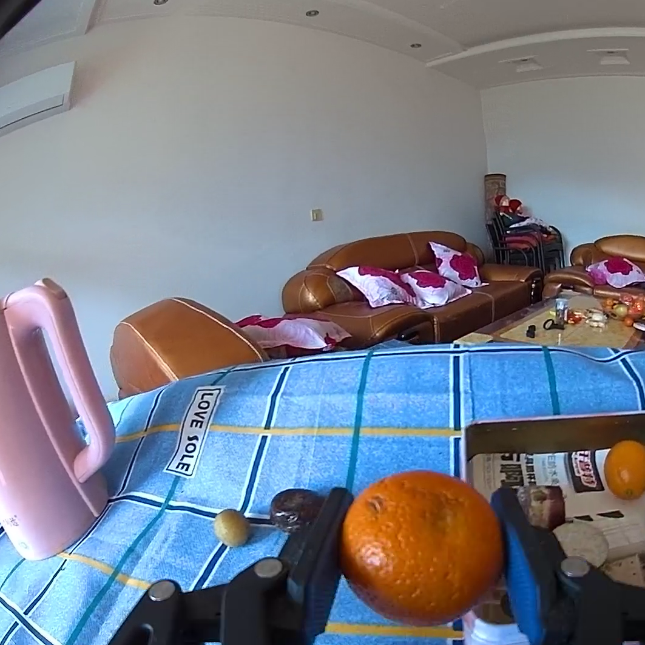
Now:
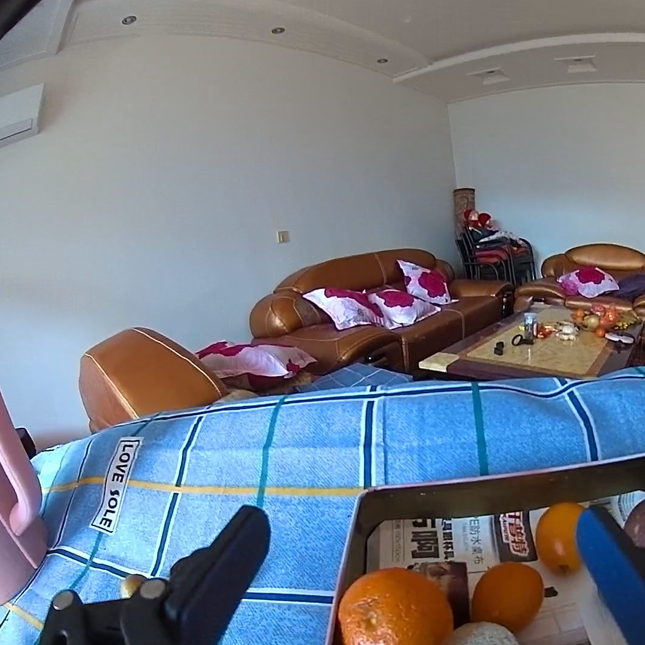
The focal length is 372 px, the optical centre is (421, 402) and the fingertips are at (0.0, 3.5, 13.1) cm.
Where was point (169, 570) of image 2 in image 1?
[263, 508]
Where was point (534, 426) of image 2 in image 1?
[596, 383]
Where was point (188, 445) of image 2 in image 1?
[276, 392]
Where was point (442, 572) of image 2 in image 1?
[543, 497]
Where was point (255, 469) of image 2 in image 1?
[350, 412]
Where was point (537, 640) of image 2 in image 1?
[613, 549]
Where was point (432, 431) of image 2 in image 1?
[513, 382]
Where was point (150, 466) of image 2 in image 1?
[234, 411]
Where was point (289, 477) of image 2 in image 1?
[384, 419]
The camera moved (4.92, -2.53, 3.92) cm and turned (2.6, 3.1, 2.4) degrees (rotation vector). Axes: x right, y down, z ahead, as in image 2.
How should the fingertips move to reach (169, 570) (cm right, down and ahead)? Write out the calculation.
In image 1: (263, 508)
Lens distortion: too large to triangulate
Estimated depth ~ 19.5 cm
Right of the camera ~ -17.5 cm
Down from the camera ~ 11.7 cm
From the fingertips = (right, down, depth) - fingertips = (-17.5, 11.7, 19.5) - (0.0, 3.5, 13.1) = (-17.5, 8.2, 6.4) cm
Is that point where the fingertips would close? no
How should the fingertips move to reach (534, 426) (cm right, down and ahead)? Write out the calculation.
In image 1: (596, 383)
Lens distortion: too large to triangulate
Estimated depth ~ 25.0 cm
Right of the camera ~ 7.9 cm
Down from the camera ~ 1.6 cm
From the fingertips = (right, down, depth) - fingertips = (7.9, 1.6, 25.0) - (0.0, 3.5, 13.1) = (7.9, -1.9, 11.9) cm
Is that point where the fingertips would close? no
